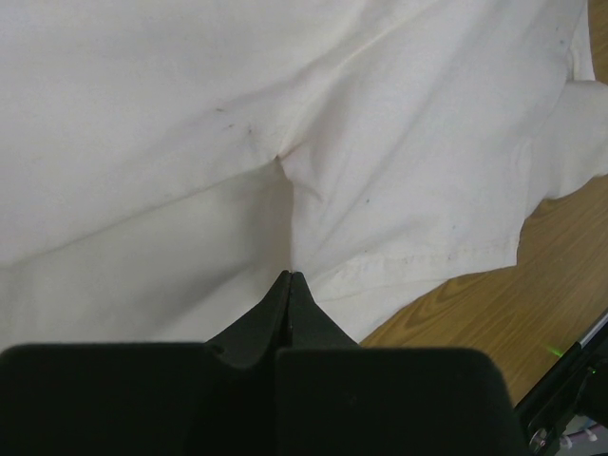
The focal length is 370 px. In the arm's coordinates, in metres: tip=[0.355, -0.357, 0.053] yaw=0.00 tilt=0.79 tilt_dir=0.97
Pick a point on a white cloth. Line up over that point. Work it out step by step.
White cloth: pixel (419, 123)
Going straight down, the gripper lands at: (264, 261)
Offset right in the picture ≈ 0.074 m
Offset up in the picture ≈ 0.062 m
Picture right, in the arm's axes = (cos(yaw), sin(yaw)) = (cos(0.00), sin(0.00)) = (1.000, 0.000)
Picture up, in the arm's axes = (-sin(yaw), cos(yaw)) = (0.000, 1.000)
Move = offset right × picture right + offset up × picture up = 0.074 × (1.000, 0.000) + 0.062 × (0.000, 1.000) = (0.074, 0.062) m
Target = tip + move = (0.355, -0.357) + (0.074, 0.062) = (0.429, -0.295) m
Distance to move = √(0.074² + 0.062²) = 0.097 m
Lined up before moving (within 0.02 m)? 0.097 ≥ 0.02, so no
